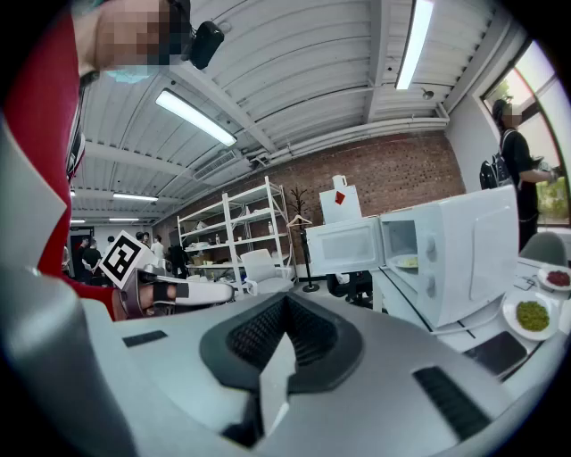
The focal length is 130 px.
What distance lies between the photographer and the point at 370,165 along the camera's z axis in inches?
80.75

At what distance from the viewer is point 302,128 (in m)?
2.129

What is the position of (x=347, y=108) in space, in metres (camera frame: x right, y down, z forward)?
(1.033, -1.936, 1.674)

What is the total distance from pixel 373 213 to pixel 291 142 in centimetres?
205.7

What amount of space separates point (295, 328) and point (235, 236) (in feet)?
9.866

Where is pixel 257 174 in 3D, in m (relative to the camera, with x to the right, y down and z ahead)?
(-0.618, -1.148, 2.873)

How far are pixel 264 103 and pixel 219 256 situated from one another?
3.066m

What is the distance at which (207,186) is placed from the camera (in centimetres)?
340.8

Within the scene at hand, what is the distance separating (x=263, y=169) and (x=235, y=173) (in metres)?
0.670

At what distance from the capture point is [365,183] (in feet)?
6.867

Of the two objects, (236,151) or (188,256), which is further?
(188,256)

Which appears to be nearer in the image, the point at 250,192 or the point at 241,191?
the point at 250,192

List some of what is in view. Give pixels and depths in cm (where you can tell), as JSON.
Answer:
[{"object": "microwave", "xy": [455, 249]}, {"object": "plate", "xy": [407, 262], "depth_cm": 34.7}]

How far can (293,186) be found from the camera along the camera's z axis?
257.9 cm

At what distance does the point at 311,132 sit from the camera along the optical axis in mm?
2252

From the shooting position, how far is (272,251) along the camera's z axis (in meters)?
2.555

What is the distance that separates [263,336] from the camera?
71mm

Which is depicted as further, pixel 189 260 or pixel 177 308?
pixel 189 260
